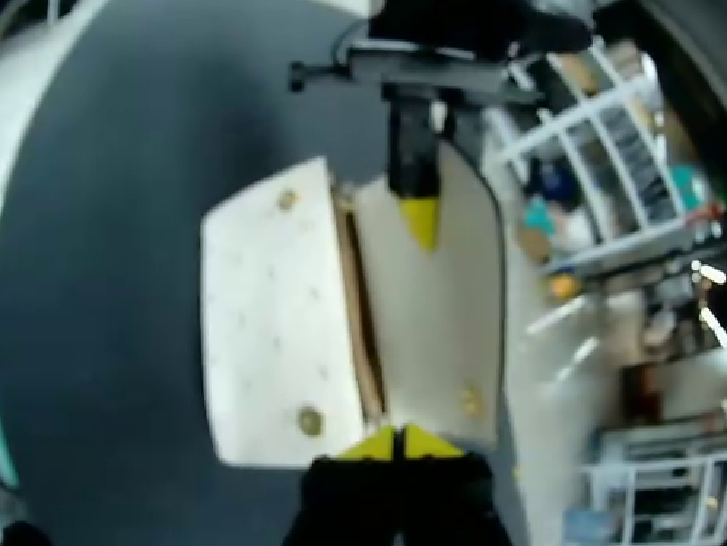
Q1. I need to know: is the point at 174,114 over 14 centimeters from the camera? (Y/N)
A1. Y

